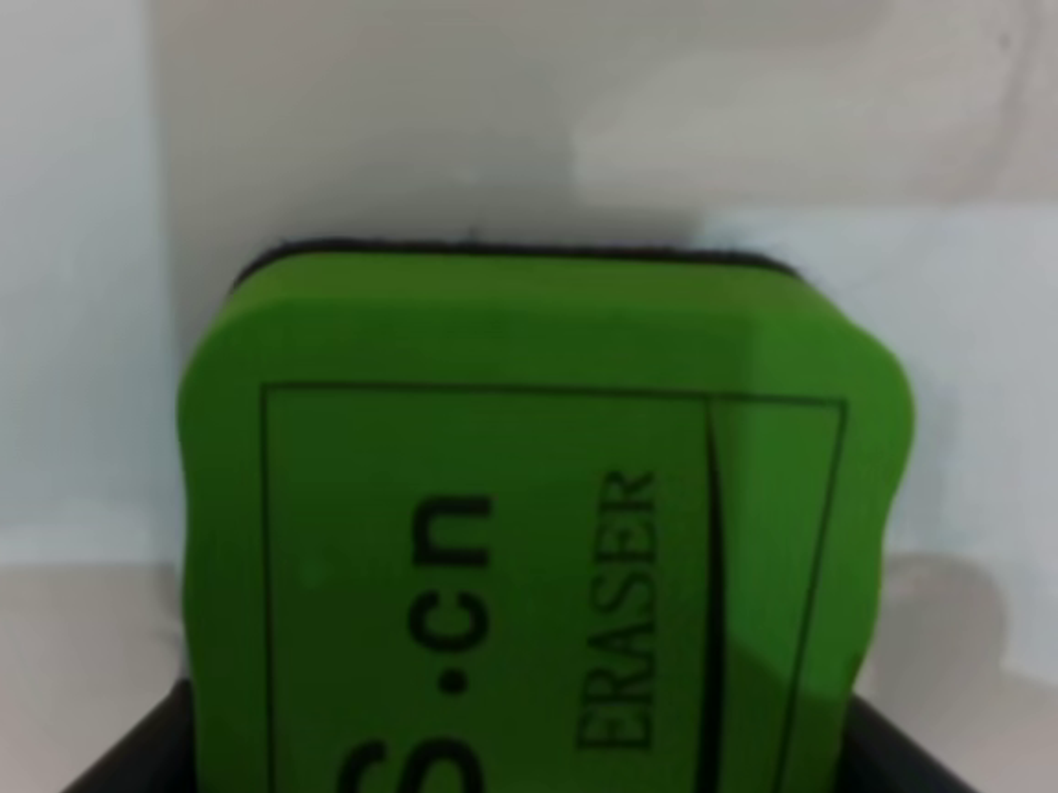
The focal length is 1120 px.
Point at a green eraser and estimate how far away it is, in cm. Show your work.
Location: (540, 514)
Edges: (186, 566), (878, 566)
Size in the image = 878 − 186 = 692 px
Real size ≈ 5.6 cm
Distance from the camera = focal length × real size / size in the image = 1120 × 5.6 / 692 = 9.1 cm
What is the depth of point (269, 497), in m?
0.088
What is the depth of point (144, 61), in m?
0.100
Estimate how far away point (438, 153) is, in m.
0.104
